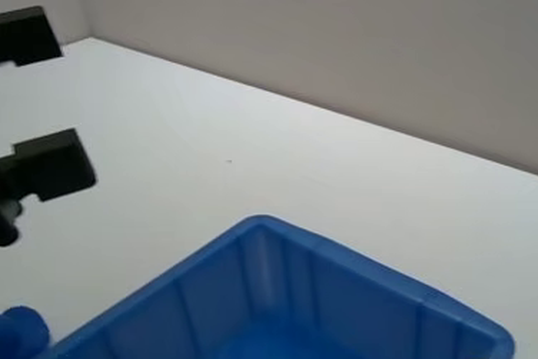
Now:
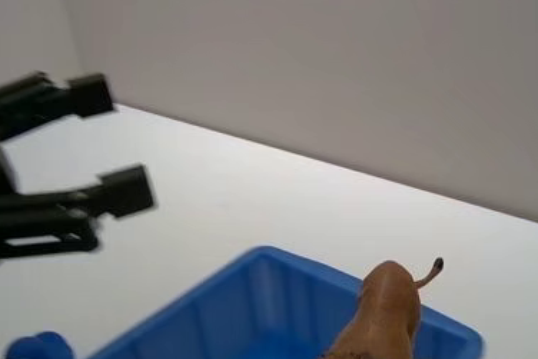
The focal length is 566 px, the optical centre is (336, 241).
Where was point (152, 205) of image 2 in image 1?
[96, 181]
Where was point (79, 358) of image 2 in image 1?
[54, 339]
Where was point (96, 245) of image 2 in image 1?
[17, 236]
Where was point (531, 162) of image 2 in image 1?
out of view
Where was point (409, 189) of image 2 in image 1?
[433, 147]
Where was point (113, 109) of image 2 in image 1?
[64, 54]
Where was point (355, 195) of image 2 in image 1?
[372, 152]
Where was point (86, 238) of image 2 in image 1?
out of view
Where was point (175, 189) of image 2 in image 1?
[175, 143]
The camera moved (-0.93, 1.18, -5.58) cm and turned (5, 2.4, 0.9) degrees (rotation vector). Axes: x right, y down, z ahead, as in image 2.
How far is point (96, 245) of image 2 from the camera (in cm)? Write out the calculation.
Same point in image 1: (17, 236)
Lens distortion: small
With the camera's turn undone = (17, 236) rotated by (-5, -2.4, -0.9) degrees = (-16, 291)
Disparity in x = -16 - 96 = -112 px
Pixels from centre = -16 - 336 = -352 px
Depth = (focal length × move right - pixels from centre × move ahead) / disparity = (566 × (-0.93) - (-352) × (-5.58)) / (-112) = (-526.38 - 1964.16) / (-112) = -2490.54 / (-112) = 22.2 cm
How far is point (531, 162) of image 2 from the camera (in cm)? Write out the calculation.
Same point in image 1: out of view, so can't triangulate
Estimated depth ≈ 52.7 cm
